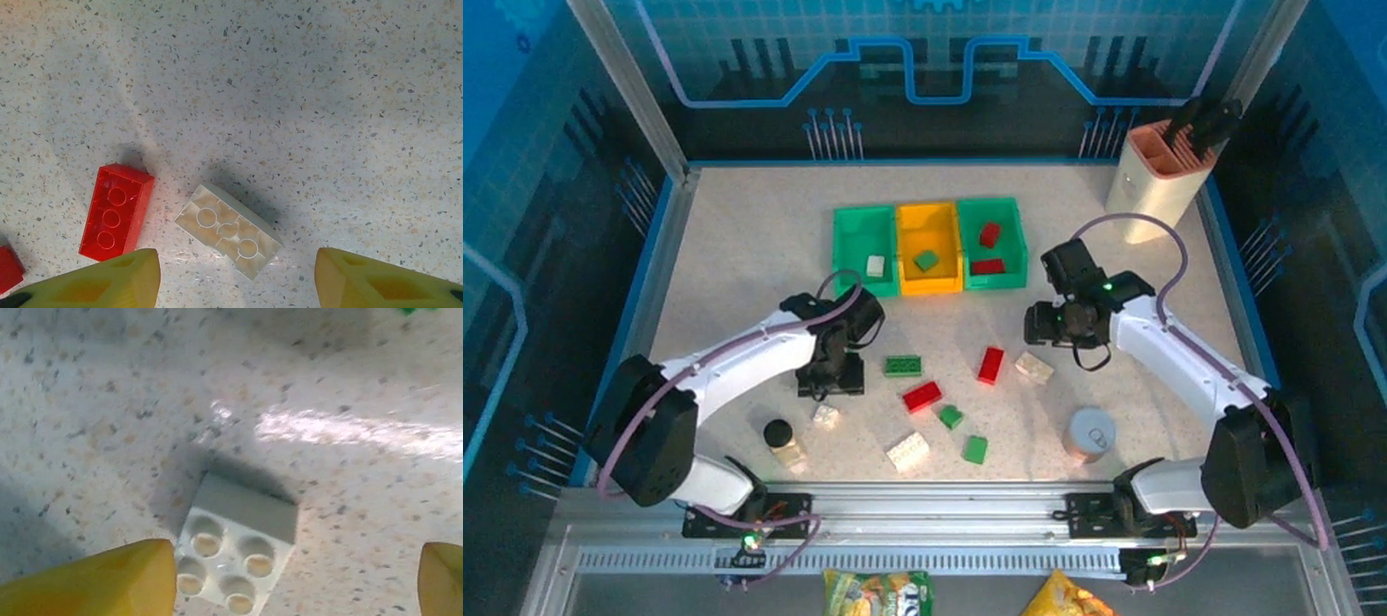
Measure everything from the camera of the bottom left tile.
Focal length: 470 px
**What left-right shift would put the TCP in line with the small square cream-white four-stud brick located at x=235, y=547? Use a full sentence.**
To be in line with the small square cream-white four-stud brick located at x=235, y=547, the fingertips should slide 1.7 cm to the left.

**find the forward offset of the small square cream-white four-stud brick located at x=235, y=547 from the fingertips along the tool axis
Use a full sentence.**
The along-axis distance from the fingertips to the small square cream-white four-stud brick located at x=235, y=547 works out to 3.2 cm.

